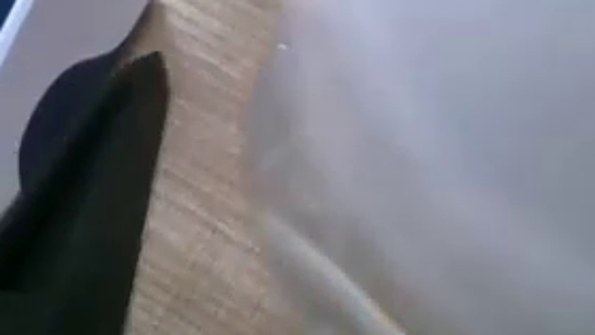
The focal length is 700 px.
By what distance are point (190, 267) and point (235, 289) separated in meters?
0.015

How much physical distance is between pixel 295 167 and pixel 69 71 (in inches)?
2.78

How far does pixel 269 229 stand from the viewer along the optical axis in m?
0.217

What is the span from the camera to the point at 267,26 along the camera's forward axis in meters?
0.231

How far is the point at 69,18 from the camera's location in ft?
0.620

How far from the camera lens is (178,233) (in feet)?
0.730

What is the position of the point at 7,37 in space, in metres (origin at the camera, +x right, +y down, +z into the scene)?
(-0.070, -0.032, 0.170)

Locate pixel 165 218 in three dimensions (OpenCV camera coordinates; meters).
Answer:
(-0.041, 0.016, 0.223)

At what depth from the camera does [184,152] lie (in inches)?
8.94

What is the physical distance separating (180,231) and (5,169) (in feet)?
0.181

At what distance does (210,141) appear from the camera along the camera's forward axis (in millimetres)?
228

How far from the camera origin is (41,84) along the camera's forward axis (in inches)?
7.46

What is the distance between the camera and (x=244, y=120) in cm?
22.7

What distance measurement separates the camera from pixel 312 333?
21.6 centimetres

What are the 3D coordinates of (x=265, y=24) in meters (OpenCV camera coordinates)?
(-0.011, -0.048, 0.231)
